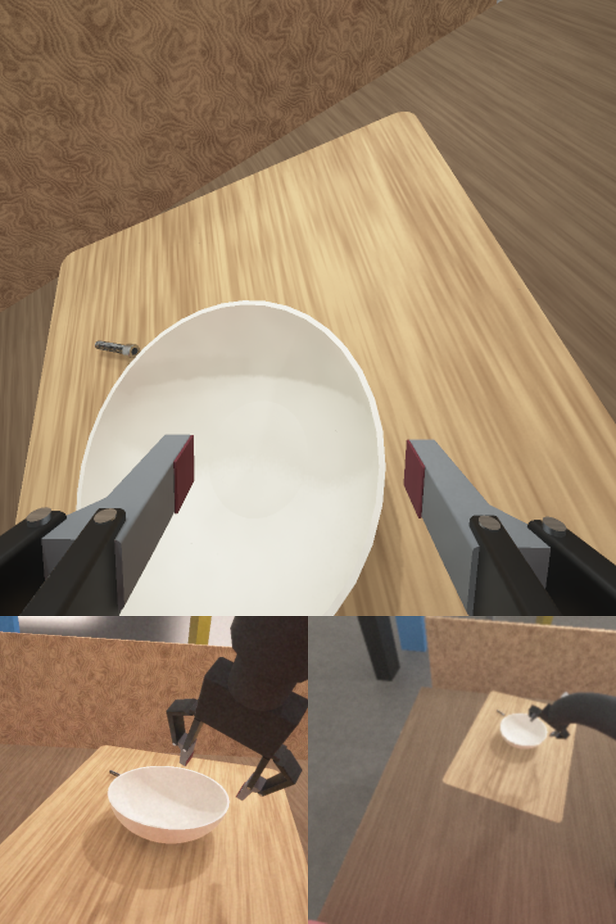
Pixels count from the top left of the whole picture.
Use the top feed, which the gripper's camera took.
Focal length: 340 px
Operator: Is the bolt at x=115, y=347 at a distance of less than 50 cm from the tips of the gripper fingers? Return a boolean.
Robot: True
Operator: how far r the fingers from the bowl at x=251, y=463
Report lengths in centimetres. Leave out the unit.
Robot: 12.2
